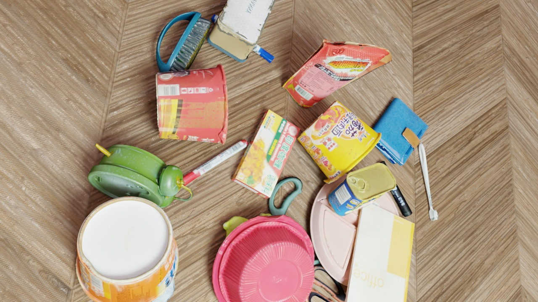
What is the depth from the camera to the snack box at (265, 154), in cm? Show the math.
Opposite edges: (285, 119), (249, 189)
Actual size across the line of sight: about 15.2 cm
Size in the image = sqrt((285 - 249)^2 + (189 - 119)^2) = 79 px
Focal length: about 390 px
Distance from the camera = focal length * actual size / size in the image = 390 * 15.2 / 79 = 75.0 cm
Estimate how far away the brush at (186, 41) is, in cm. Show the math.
Opposite edges: (195, 11), (163, 72)
Actual size across the line of sight: about 12.5 cm
Size in the image = sqrt((195 - 163)^2 + (72 - 11)^2) = 69 px
Distance from the camera = focal length * actual size / size in the image = 390 * 12.5 / 69 = 70.7 cm
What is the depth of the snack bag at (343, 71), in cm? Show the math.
Opposite edges: (296, 102), (388, 49)
Actual size across the line of sight: about 19.8 cm
Size in the image = sqrt((388 - 296)^2 + (102 - 49)^2) = 106 px
Distance from the camera = focal length * actual size / size in the image = 390 * 19.8 / 106 = 72.8 cm
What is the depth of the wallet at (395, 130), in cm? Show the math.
Opposite edges: (412, 110), (382, 153)
Actual size across the line of sight: about 11.9 cm
Size in the image = sqrt((412 - 382)^2 + (153 - 110)^2) = 52 px
Distance from the camera = focal length * actual size / size in the image = 390 * 11.9 / 52 = 89.2 cm
